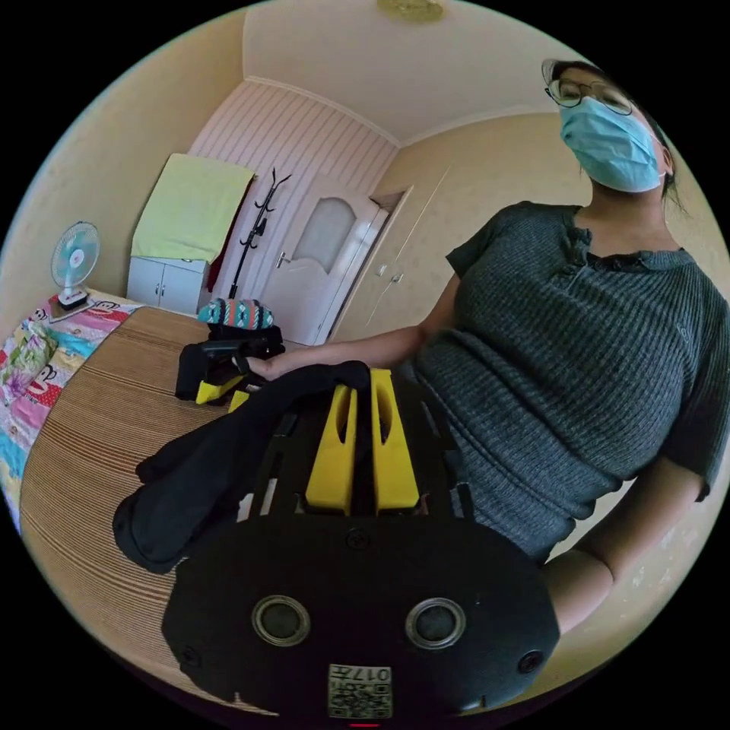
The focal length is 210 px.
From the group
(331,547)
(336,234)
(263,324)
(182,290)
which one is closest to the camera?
(331,547)

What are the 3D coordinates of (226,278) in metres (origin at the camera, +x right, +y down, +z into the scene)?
(-1.711, -1.146, 2.137)

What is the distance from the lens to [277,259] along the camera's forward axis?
7.606 feet

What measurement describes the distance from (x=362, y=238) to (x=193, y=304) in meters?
2.225

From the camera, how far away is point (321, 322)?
315.4 cm

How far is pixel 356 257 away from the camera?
2.674m

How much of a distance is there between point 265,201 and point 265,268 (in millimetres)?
829

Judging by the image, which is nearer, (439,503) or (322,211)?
(439,503)

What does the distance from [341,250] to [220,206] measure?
1.595 meters

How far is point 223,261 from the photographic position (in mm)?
1981

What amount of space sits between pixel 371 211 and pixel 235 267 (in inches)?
72.90

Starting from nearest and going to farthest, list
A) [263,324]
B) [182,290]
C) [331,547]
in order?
[331,547], [263,324], [182,290]

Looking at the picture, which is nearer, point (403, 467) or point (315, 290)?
point (403, 467)

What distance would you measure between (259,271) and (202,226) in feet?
3.021

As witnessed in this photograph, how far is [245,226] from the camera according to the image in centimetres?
186.1

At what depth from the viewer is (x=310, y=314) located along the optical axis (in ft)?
9.839

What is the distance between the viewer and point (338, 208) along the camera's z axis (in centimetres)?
217.7

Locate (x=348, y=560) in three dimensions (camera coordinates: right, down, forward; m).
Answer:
(-0.005, 0.047, 0.041)

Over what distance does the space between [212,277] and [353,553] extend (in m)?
2.897

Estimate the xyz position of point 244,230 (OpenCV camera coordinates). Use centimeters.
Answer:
(-140.0, -161.6, 188.6)

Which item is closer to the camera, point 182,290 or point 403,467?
point 403,467

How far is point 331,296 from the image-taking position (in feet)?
9.647

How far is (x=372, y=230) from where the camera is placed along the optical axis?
2489 mm
